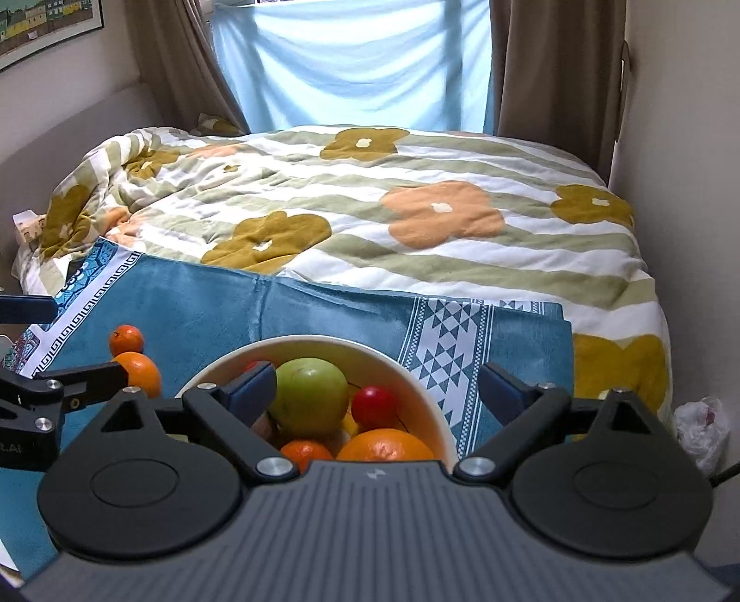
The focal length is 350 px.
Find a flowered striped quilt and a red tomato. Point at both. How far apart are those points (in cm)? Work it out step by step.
Flowered striped quilt: at (456, 214), depth ~ 74.3 cm
Red tomato: at (373, 404), depth ~ 20.7 cm
Offset in the image plane ~ 29.6 cm
Depth offset = 74.3 - 20.7 = 53.6 cm
Straight-line distance = sqrt(offset in the image plane**2 + depth offset**2) = sqrt(29.6**2 + 53.6**2) = 61.2 cm
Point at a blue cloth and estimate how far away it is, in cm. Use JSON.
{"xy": [402, 63], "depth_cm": 123.1}
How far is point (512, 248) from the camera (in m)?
0.65
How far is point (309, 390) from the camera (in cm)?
19.5
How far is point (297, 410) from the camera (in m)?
0.19
